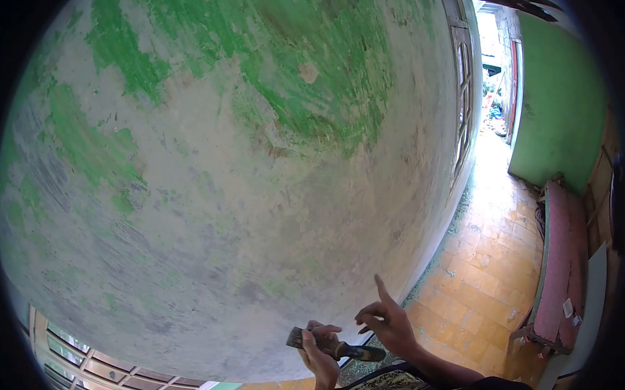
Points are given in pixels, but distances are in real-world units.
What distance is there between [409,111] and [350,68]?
0.220 meters

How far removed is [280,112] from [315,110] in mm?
50

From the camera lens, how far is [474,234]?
64.20 inches

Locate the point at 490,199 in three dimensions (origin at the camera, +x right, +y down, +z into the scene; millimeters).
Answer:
(2103, 22, 1758)

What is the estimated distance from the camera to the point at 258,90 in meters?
0.178

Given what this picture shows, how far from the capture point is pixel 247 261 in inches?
9.46

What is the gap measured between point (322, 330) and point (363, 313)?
0.281ft

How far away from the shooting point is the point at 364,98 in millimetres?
284

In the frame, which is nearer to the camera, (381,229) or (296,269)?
(296,269)

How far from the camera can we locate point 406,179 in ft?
1.627

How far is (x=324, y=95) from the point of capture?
0.767 feet

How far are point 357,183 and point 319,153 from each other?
10.9 cm

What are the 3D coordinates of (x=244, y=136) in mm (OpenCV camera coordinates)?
(-66, -57, 187)

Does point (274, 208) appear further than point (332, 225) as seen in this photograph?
No

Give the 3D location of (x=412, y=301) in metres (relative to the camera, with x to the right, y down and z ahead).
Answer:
(0.872, 0.915, 1.459)

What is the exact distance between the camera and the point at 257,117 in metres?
0.189

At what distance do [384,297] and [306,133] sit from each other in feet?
0.939

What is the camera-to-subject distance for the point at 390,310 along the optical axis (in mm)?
294

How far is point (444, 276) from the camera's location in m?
1.504

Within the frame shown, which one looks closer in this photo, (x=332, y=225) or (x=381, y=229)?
(x=332, y=225)

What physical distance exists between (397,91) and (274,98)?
266mm

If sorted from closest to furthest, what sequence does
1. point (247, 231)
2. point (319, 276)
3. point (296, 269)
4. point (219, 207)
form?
point (219, 207)
point (247, 231)
point (296, 269)
point (319, 276)

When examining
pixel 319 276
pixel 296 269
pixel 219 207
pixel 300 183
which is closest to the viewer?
pixel 219 207
